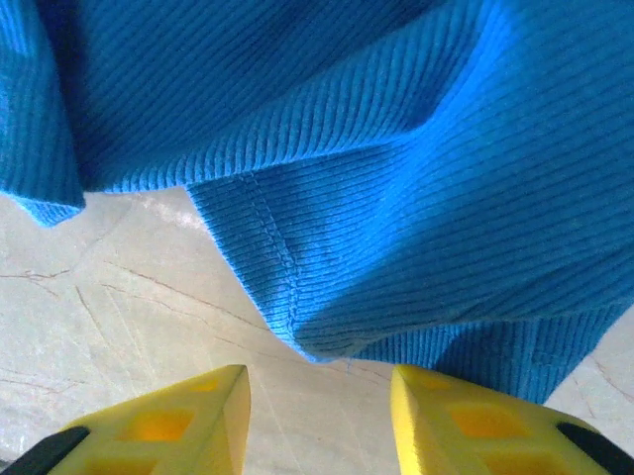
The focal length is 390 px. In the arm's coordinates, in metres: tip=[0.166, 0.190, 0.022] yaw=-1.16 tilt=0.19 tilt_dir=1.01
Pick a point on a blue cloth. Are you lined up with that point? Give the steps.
Blue cloth: pixel (474, 212)
Spot straight below the gripper: (323, 352)
Offset right in the image ≈ 0.026 m
Offset up in the image ≈ 0.047 m
Image right, in the arm's axes = (cos(yaw), sin(yaw)) = (cos(-1.16), sin(-1.16)) = (0.399, -0.917)
Image up, in the arm's axes = (-sin(yaw), cos(yaw)) = (0.917, 0.399)
Move = offset right * image right + offset up * image up = 0.026 * (0.399, -0.917) + 0.047 * (0.917, 0.399) = (0.053, -0.005) m
New position = tip + move = (0.166, 0.190) + (0.053, -0.005) = (0.219, 0.185) m
Distance to move = sqrt(0.053^2 + (-0.005)^2) = 0.053 m
Lined up (within 0.02 m)? 0.053 >= 0.02, so no
